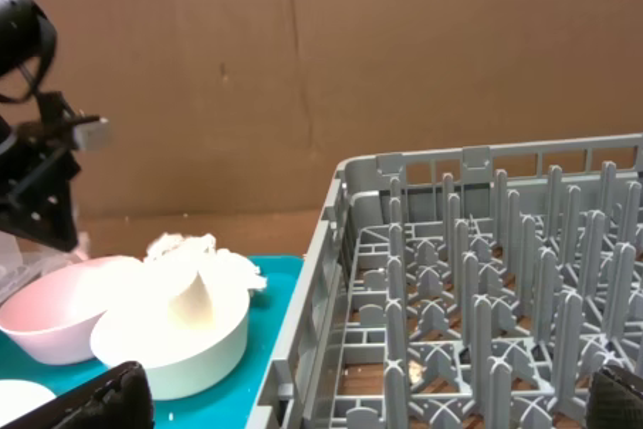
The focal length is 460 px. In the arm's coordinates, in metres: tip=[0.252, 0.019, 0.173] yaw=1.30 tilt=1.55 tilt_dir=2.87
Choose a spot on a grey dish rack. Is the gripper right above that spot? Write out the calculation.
Grey dish rack: pixel (537, 283)
Where the gripper would land: below the picture
Error right in the picture ≈ 0.115 m
Error up in the picture ≈ 0.223 m
Picture right, in the arm's axes = (cos(yaw), sin(yaw)) = (cos(1.30), sin(1.30)) = (0.267, 0.964)
Picture up, in the arm's axes = (-sin(yaw), cos(yaw)) = (-0.964, 0.267)
Move = error right * picture right + error up * picture up = 0.115 * (0.267, 0.964) + 0.223 * (-0.964, 0.267) = (-0.184, 0.170) m
New position = tip + move = (0.252, 0.019) + (-0.184, 0.170) = (0.068, 0.189) m
Length of the move = sqrt((-0.184)^2 + 0.170^2) = 0.251 m
Lined up (within 0.02 m)? 0.251 >= 0.02, so no
